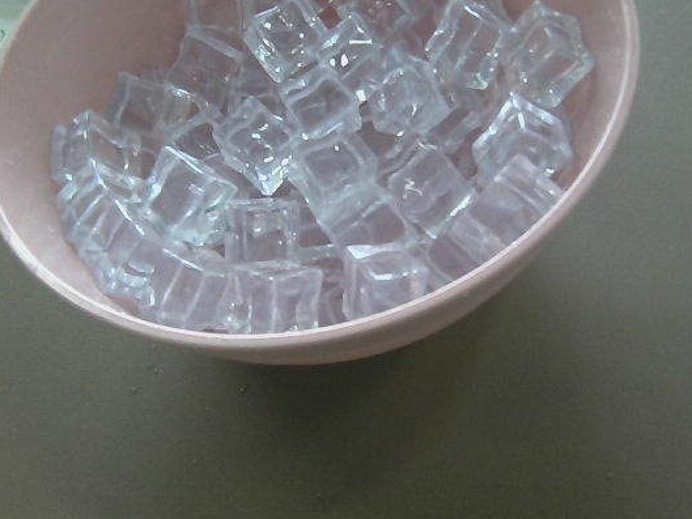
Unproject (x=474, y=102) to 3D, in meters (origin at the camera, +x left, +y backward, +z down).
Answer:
(-0.045, -0.210, -0.055)

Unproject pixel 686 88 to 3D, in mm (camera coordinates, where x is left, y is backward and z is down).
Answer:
(-154, -266, -77)

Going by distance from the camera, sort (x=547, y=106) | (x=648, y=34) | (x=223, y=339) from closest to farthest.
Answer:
1. (x=223, y=339)
2. (x=547, y=106)
3. (x=648, y=34)

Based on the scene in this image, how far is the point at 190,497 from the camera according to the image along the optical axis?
224 millimetres

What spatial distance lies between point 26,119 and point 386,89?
0.405ft

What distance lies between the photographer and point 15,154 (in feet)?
0.646

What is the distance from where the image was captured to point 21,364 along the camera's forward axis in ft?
0.854

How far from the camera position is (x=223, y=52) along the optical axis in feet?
0.793

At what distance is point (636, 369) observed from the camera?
217mm

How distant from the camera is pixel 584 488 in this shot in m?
0.203

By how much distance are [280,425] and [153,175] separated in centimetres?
10.2

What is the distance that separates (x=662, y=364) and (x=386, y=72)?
14.7 cm

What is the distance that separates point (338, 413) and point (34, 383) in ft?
0.416

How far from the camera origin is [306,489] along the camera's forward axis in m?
0.218

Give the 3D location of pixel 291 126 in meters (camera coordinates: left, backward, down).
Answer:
(0.020, -0.225, -0.049)

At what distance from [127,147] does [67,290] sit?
85mm

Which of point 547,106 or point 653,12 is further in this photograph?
point 653,12

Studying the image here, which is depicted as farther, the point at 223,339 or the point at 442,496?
the point at 442,496

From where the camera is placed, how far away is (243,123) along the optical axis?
22.7 centimetres

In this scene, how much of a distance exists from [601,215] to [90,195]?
19.3cm

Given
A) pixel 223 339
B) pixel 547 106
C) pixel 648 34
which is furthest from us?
pixel 648 34

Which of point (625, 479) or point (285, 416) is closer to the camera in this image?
point (625, 479)

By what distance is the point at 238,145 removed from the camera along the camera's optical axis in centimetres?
22.4
